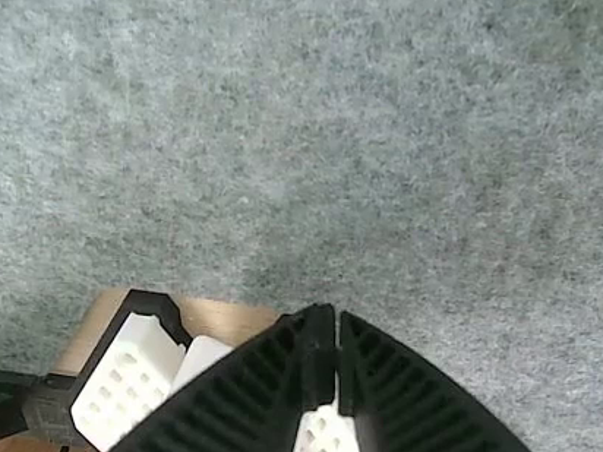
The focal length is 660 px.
- How far away from the viewer does pixel 567,401 sit?
- about 22.2 cm
- quick q: pixel 87,122 under 50 cm from the cam?
- yep
- Where along the depth axis is pixel 485,2, counting from the camera?
- about 15.4 cm
- For this image, determine the depth of pixel 556,89.
- about 16.2 cm
